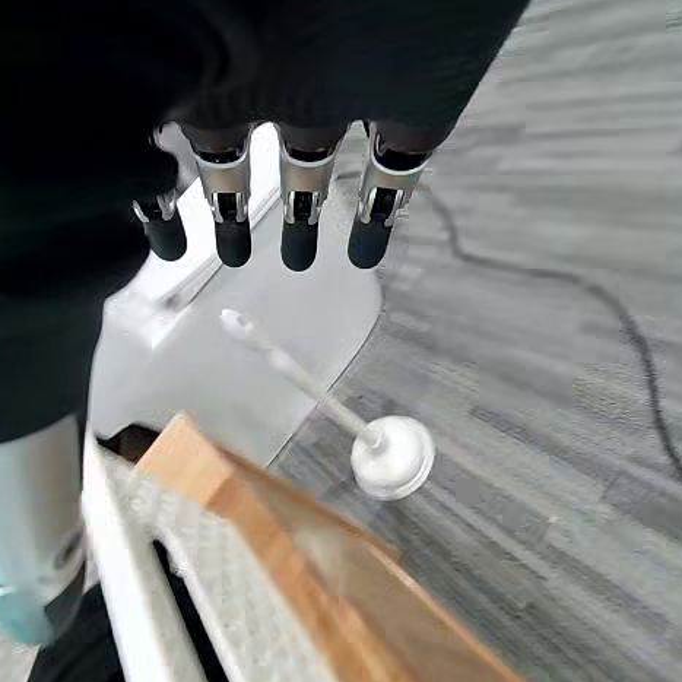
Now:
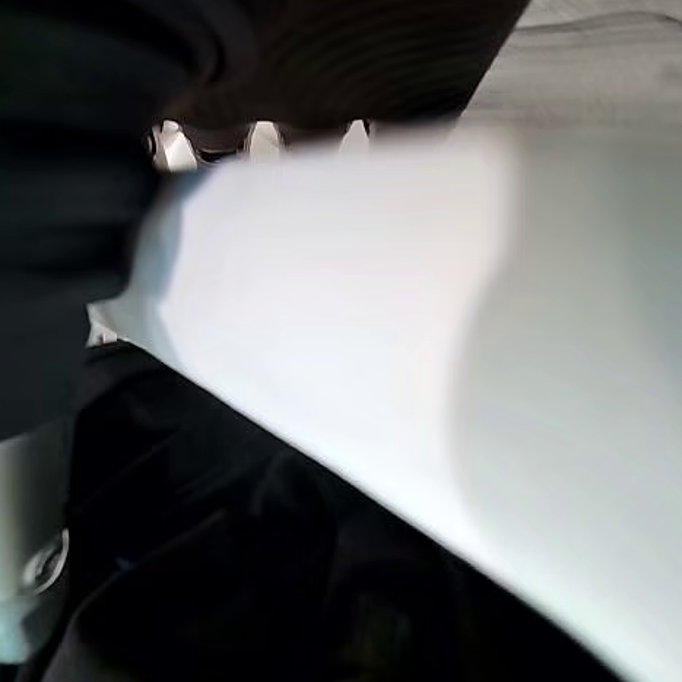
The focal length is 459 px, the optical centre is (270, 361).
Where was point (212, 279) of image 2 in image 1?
[140, 586]
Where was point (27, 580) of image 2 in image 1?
on the gripper
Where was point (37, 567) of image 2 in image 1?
on the gripper
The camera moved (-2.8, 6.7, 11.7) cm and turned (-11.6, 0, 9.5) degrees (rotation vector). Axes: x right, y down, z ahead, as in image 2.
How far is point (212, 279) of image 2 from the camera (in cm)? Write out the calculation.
Same point in image 1: (140, 586)
Lens distortion: small
Without the rotation = (140, 586) rotated by (11.6, 0, -9.5) degrees = (179, 497)
Parallax in y = 497 − 279 = 218 px
Pixels from centre = 497 − 361 = 136 px
Depth = (focal length × move down − pixels from centre × move ahead) ÷ parallax = (459 × 6.7 − 136 × 11.7) ÷ 218 = (3075.3 − 1591.2) ÷ 218 = 1484.1 ÷ 218 = 6.8 cm
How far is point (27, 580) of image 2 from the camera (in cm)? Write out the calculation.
Same point in image 1: it moves with the camera, so can't triangulate
Estimated depth ≈ 8.5 cm
